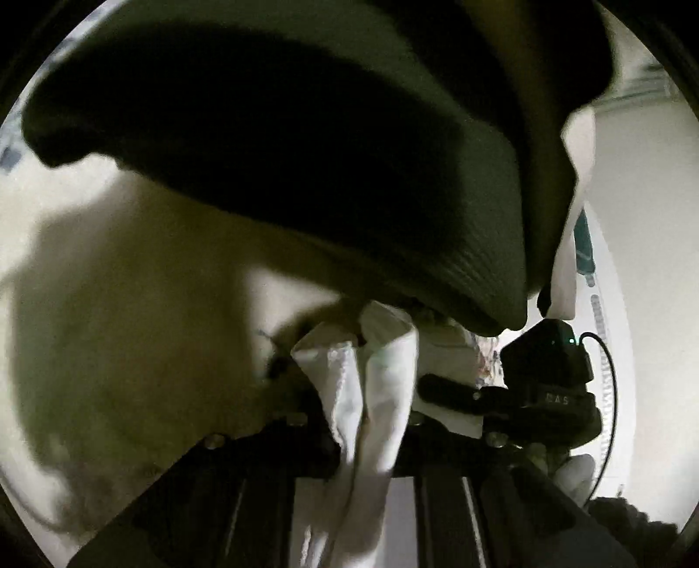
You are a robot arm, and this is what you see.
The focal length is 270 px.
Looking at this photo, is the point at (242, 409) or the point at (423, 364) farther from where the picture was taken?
The point at (423, 364).
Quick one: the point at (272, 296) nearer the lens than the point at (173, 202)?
No.
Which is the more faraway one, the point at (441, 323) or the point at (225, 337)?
The point at (441, 323).
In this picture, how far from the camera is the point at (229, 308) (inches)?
Approx. 4.8 in.
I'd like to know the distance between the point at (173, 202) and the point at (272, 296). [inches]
Approx. 2.9 in.
